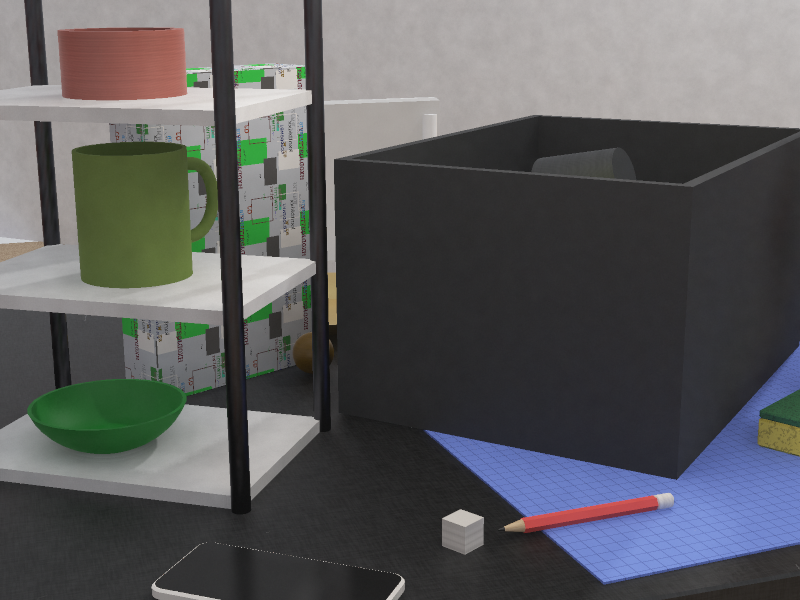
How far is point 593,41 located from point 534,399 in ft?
10.423

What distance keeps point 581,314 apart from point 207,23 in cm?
392.0

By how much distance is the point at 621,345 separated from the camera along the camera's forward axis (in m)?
0.900

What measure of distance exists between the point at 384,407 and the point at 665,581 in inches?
13.17

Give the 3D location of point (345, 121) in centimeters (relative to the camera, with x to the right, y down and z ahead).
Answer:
(-10.0, -32.8, 222.4)

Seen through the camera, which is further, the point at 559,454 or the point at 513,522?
the point at 559,454

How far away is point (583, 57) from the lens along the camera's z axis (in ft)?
13.024

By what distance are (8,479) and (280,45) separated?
3718 millimetres

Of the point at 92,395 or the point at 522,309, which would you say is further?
the point at 92,395

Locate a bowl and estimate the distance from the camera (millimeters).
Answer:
(107, 412), 998 millimeters

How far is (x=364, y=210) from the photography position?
0.989 m

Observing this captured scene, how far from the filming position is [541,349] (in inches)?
36.80

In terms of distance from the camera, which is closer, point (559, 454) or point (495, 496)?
point (495, 496)

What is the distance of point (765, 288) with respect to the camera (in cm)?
107.5

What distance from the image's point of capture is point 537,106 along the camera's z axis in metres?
4.078

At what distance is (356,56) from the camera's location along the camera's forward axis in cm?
433.7

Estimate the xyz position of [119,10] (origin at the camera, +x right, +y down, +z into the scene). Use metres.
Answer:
(-1.101, -1.136, 4.753)

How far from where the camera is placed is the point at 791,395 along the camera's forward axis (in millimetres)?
994
